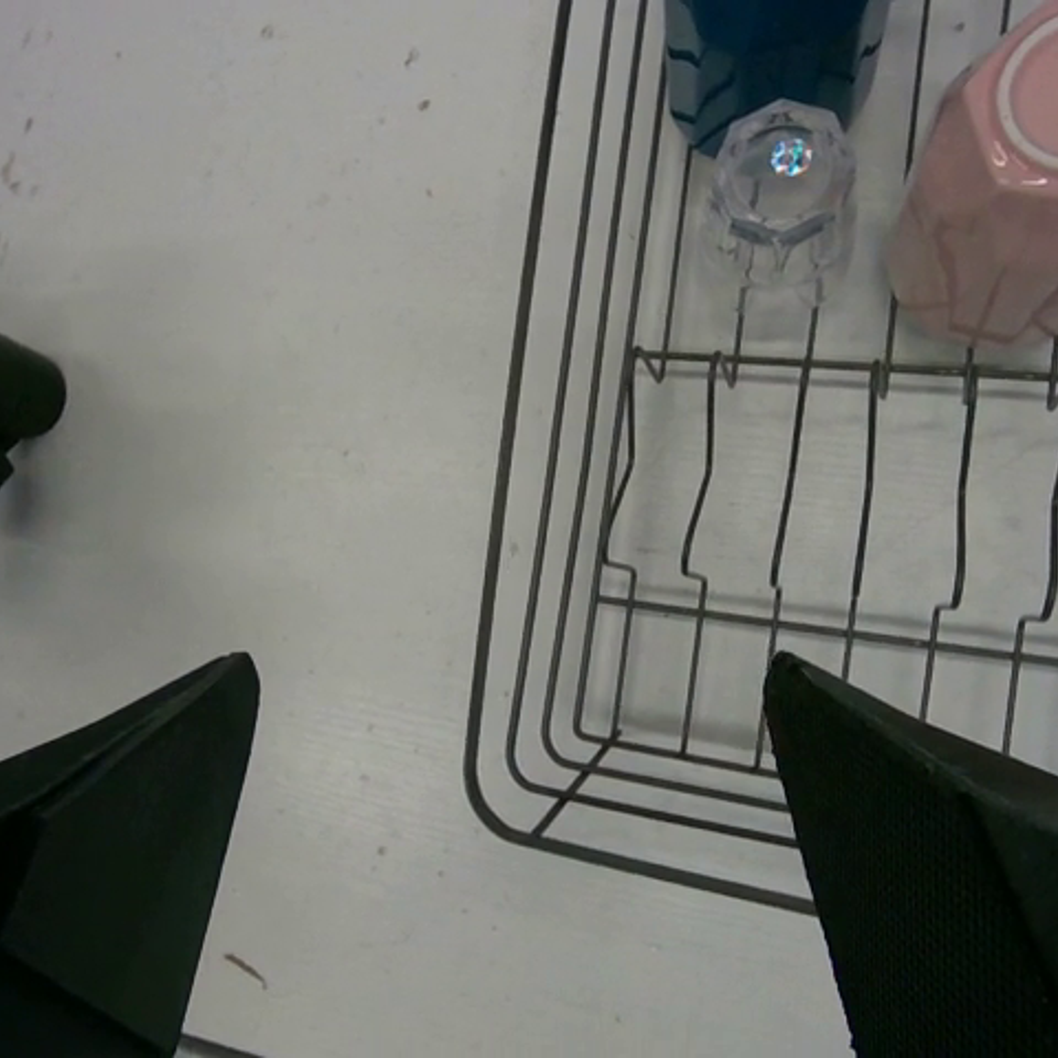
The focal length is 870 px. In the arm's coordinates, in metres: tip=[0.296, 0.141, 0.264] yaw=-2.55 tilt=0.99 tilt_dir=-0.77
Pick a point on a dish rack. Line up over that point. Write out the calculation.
Dish rack: pixel (869, 497)
Going straight down, the gripper lands at: (675, 627)
Error right in the picture ≈ 0.083 m
Error up in the picture ≈ 0.057 m
Picture right, in the arm's axes = (cos(yaw), sin(yaw)) = (cos(-2.55), sin(-2.55)) = (-0.830, -0.558)
Picture up, in the arm's axes = (-sin(yaw), cos(yaw)) = (0.558, -0.830)
Move = error right × picture right + error up × picture up = 0.083 × (-0.830, -0.558) + 0.057 × (0.558, -0.830) = (-0.037, -0.094) m
Goal = tip + move = (0.296, 0.141) + (-0.037, -0.094) = (0.259, 0.047) m
Distance to move = √((-0.037)² + (-0.094)²) = 0.101 m
Lined up to begin with (within 0.02 m)? 0.101 ≥ 0.02, so no
